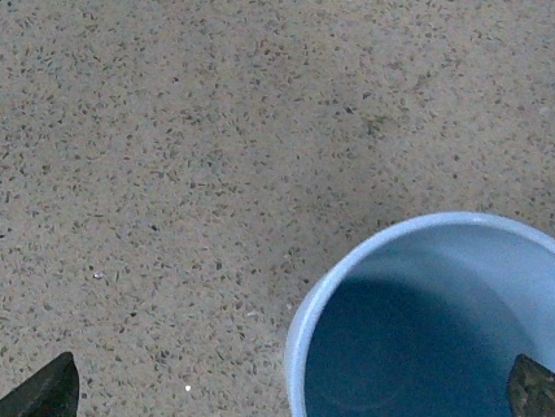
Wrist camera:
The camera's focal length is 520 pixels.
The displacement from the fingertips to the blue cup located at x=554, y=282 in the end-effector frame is 7cm to the right, 0cm up and 3cm forward.
